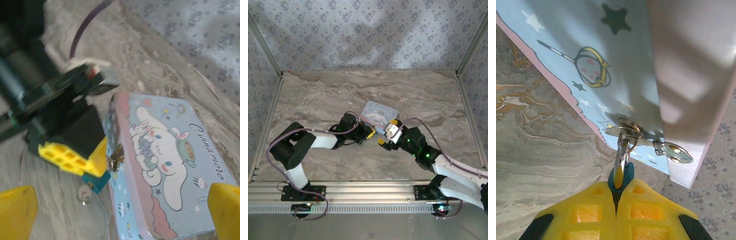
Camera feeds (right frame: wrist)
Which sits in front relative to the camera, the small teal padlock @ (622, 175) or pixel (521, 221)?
The small teal padlock @ (622, 175).
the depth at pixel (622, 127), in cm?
10.2 centimetres.
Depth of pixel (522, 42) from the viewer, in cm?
7.0 centimetres.
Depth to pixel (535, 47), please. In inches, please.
2.8 inches.
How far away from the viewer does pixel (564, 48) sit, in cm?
6.7 centimetres.
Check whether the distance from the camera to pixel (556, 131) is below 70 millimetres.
No.
